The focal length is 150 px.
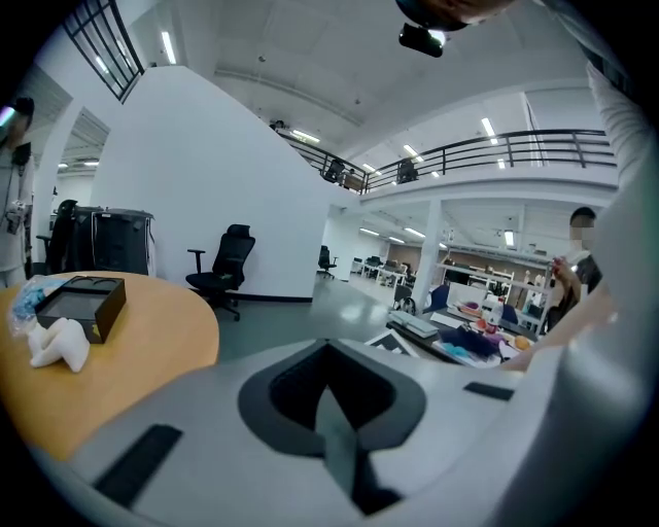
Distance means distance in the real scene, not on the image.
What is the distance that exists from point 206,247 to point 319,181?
6.494 feet

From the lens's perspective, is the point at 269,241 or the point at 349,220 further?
the point at 349,220

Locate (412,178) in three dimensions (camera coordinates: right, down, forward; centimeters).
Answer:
(212.2, -216.2, 339.5)

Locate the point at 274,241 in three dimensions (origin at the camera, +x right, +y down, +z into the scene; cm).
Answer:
(-81.1, -32.4, 221.8)

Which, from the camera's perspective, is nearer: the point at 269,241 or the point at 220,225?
the point at 220,225

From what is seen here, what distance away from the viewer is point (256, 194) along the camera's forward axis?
1942mm

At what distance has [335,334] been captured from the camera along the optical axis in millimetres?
1844

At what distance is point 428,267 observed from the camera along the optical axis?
263.5cm

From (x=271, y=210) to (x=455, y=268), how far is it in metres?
3.289

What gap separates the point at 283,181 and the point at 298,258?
1.214 meters

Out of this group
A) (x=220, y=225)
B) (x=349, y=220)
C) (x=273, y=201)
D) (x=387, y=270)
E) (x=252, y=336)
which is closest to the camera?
(x=252, y=336)

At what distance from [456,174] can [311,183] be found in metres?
2.577

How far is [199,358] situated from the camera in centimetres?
24.7

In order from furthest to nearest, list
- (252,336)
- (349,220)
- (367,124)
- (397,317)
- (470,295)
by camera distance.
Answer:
(349,220) → (367,124) → (252,336) → (470,295) → (397,317)

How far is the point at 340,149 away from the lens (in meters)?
4.924

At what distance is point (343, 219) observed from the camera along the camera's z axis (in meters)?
5.799

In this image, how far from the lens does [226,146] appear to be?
5.076ft

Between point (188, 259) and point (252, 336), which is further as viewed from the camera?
point (188, 259)

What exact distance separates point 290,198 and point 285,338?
192.4 cm

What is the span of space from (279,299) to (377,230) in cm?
456.9

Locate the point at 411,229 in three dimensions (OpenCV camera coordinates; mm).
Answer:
(2912, -1213, 5058)

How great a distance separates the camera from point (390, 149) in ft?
15.460

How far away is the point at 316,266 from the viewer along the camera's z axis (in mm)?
2678
